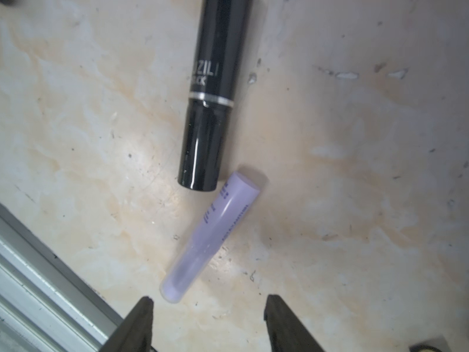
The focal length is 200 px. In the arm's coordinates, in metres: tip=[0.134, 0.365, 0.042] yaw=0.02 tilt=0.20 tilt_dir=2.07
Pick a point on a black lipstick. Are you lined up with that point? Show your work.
Black lipstick: pixel (224, 17)
Where the gripper would land: (214, 259)
Error right in the image ~ 0.003 m
Error up in the image ~ 0.113 m
Image right, in the arm's axes = (cos(yaw), sin(yaw)) = (cos(0.02), sin(0.02)) = (1.000, 0.020)
Image up, in the arm's axes = (-sin(yaw), cos(yaw)) = (-0.020, 1.000)
Move = error right * image right + error up * image up = 0.003 * (1.000, 0.020) + 0.113 * (-0.020, 1.000) = (0.001, 0.113) m
Target = tip + move = (0.134, 0.365) + (0.001, 0.113) = (0.135, 0.478) m
Distance to move = sqrt(0.001**2 + 0.113**2) = 0.113 m
Lined up (within 0.02 m)? 0.113 >= 0.02, so no
